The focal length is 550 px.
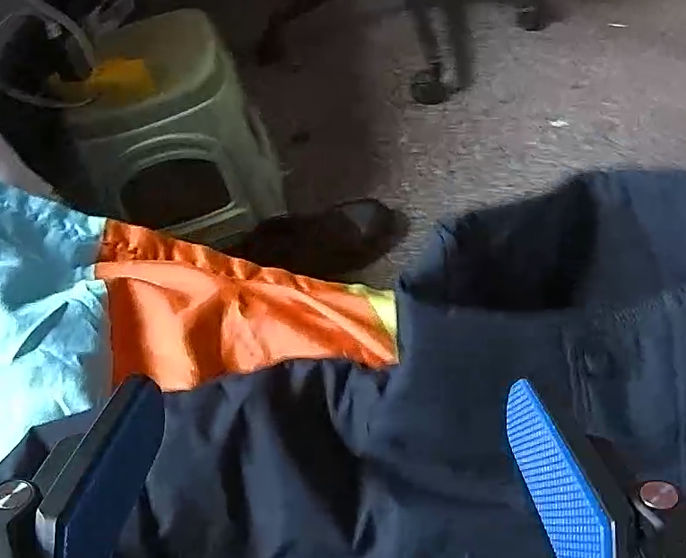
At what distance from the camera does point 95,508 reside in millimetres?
74

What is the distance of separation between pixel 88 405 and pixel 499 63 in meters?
1.093

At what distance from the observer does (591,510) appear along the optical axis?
71 mm

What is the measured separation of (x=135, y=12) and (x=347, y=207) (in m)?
0.976

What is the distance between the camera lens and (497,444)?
0.159 metres

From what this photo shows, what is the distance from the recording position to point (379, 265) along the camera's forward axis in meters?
0.819

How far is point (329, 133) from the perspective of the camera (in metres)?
0.973

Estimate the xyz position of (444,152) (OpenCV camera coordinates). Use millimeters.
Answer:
(177, -218, 931)

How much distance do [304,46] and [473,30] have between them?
38.3 cm

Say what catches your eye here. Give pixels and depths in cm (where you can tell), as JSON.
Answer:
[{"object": "dark navy padded jacket", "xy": [642, 352]}, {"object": "green plastic stool", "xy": [167, 136], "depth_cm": 60.8}]

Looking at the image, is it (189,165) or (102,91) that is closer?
(102,91)

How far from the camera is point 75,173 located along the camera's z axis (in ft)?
2.067

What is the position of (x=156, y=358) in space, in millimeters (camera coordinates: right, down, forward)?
(-75, 33, 214)

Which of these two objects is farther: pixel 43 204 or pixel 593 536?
pixel 43 204

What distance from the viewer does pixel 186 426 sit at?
166 mm

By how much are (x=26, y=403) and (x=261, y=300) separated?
0.386ft

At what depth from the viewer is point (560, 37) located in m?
1.099

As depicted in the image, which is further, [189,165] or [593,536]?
[189,165]
